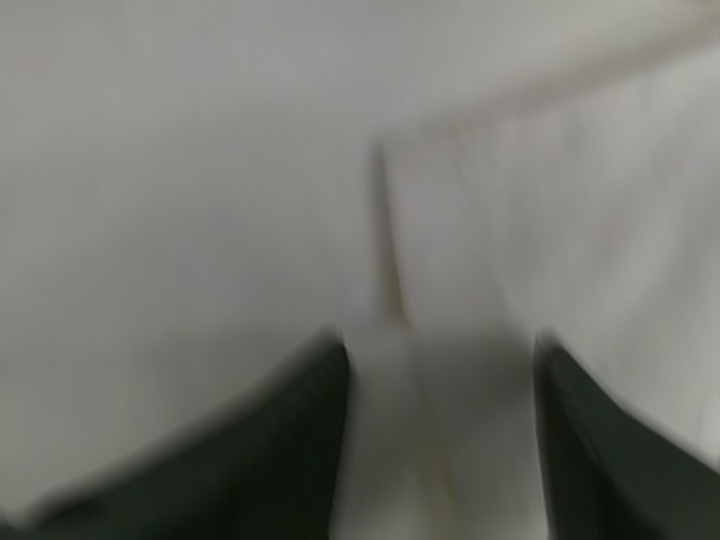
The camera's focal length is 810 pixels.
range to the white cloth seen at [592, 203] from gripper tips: 46 millimeters
